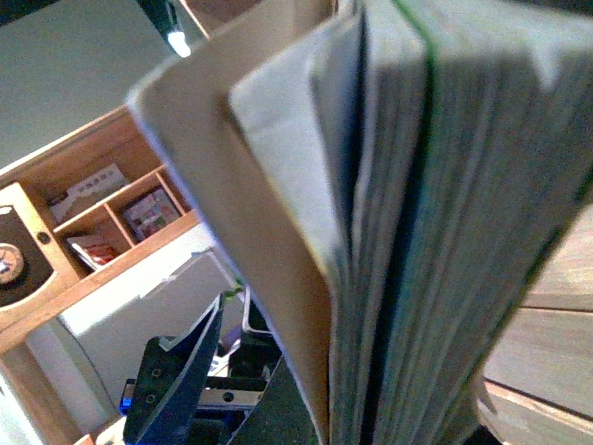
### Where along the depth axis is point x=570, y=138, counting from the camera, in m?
Approximately 0.061m

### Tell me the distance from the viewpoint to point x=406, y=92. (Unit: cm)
Approximately 6.0cm

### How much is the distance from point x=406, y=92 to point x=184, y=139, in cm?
Approximately 3.6cm

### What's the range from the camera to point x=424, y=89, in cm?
Approximately 6.0cm

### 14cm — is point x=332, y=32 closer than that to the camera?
Yes

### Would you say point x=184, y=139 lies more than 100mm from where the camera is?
No

